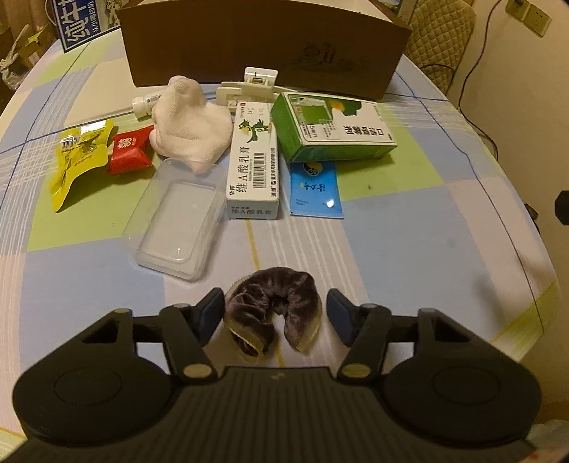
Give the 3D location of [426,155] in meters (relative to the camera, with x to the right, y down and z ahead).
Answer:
(0.174, -0.092, 0.289)

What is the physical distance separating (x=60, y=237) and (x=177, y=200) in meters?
0.119

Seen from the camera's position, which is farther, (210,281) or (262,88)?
(262,88)

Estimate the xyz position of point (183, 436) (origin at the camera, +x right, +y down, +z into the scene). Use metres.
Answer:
(-0.019, 0.039, 0.038)

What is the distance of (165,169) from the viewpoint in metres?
0.228

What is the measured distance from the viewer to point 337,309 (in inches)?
5.19

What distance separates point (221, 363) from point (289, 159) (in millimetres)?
164

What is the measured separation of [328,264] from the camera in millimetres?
205

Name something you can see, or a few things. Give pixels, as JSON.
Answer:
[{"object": "purple scrunchie", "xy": [273, 309]}]

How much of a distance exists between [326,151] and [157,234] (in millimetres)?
154

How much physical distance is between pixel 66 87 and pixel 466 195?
59.4 cm

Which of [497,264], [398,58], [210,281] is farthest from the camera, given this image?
[398,58]

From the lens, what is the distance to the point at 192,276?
0.184 meters

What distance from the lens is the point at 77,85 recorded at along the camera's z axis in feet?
0.924

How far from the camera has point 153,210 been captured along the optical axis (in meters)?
0.207

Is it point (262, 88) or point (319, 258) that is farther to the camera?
point (262, 88)

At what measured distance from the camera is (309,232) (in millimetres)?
217

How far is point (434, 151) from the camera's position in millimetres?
296
